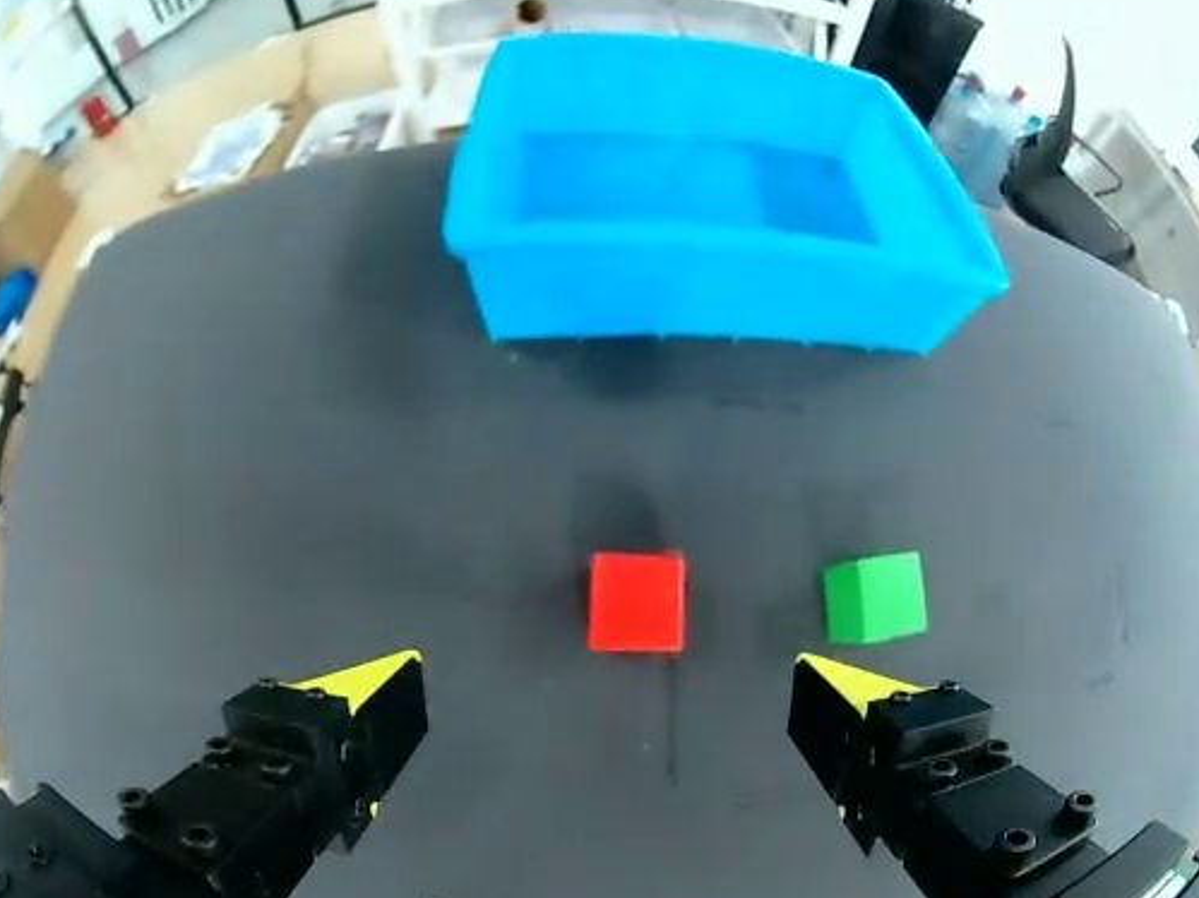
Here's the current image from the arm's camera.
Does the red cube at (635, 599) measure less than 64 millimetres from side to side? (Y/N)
Y
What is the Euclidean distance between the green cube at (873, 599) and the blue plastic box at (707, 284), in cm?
13.0 centimetres
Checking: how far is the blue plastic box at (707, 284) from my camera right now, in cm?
17.8 centimetres
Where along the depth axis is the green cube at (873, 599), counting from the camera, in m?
0.159 metres
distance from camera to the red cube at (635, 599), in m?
0.157 metres
